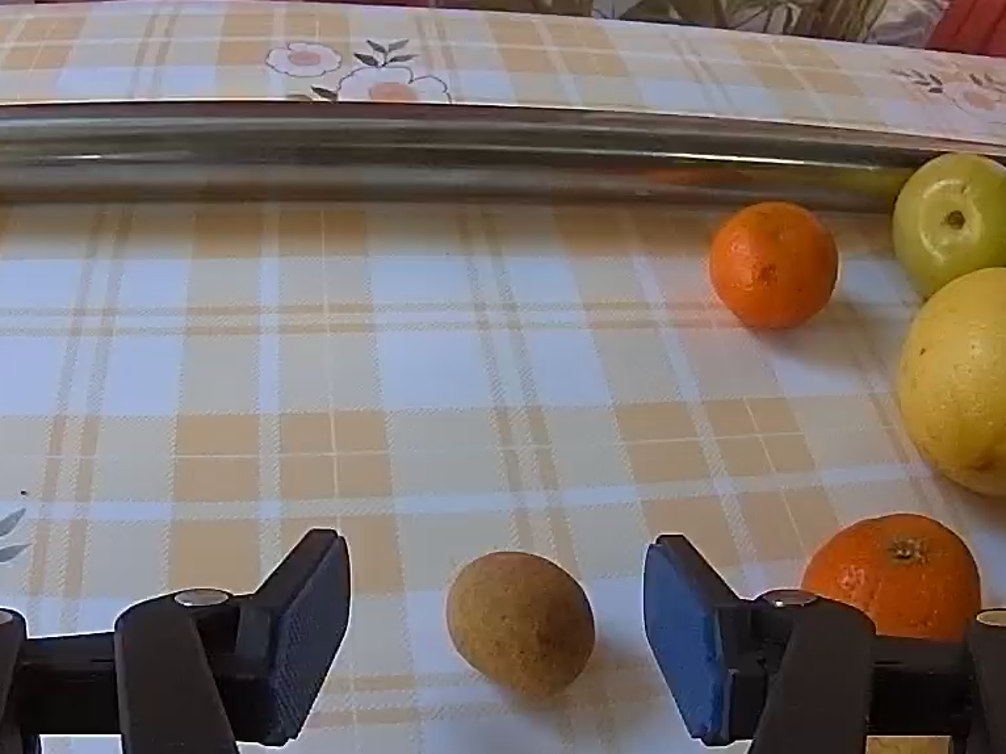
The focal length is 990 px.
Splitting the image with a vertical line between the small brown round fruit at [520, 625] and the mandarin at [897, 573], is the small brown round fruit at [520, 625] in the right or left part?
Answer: Left.
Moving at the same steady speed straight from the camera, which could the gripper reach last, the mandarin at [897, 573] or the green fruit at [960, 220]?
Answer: The green fruit.
